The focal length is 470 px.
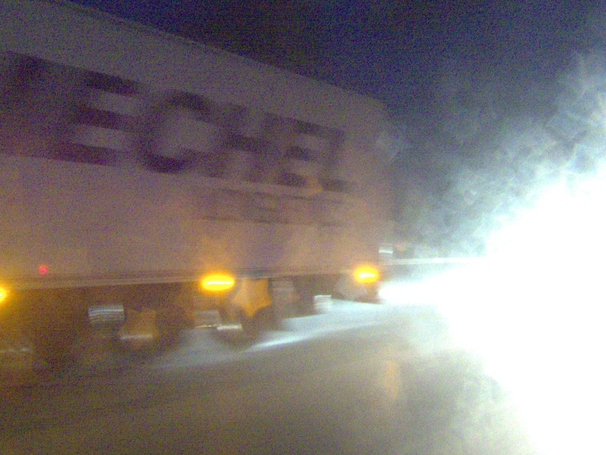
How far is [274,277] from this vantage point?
6869 millimetres

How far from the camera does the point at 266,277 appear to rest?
22.1ft

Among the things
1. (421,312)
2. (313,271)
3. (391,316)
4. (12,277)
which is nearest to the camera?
(12,277)

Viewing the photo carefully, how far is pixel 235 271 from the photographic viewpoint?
641cm

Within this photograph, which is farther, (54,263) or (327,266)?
(327,266)

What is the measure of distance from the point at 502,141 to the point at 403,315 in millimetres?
60554

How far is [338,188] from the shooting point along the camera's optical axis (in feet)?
25.6

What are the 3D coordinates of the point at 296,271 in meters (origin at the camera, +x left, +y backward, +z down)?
(0.09, -7.13, 0.65)

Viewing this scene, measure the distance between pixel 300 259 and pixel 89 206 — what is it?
3136 mm

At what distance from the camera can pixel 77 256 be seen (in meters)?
5.12

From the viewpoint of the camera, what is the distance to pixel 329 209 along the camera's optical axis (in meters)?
7.68

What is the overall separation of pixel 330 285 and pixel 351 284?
15.3 inches

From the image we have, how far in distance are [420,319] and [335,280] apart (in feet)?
8.67

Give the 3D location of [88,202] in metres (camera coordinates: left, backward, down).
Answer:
(2.38, -5.25, -0.26)

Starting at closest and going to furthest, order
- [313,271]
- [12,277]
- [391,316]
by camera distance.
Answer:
1. [12,277]
2. [313,271]
3. [391,316]

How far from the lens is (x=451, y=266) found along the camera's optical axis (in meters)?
30.4

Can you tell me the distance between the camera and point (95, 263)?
5.26m

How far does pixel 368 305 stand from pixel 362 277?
448 millimetres

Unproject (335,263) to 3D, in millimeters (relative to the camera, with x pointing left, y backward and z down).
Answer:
(-535, -7771, 566)

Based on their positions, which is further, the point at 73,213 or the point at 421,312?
the point at 421,312

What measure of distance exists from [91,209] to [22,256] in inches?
33.7

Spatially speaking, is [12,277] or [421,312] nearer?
[12,277]

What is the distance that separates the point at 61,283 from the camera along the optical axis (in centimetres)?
500
